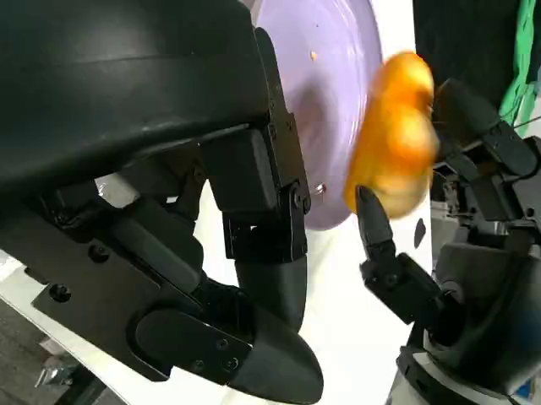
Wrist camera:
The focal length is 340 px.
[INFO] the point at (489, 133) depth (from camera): 6.1 in
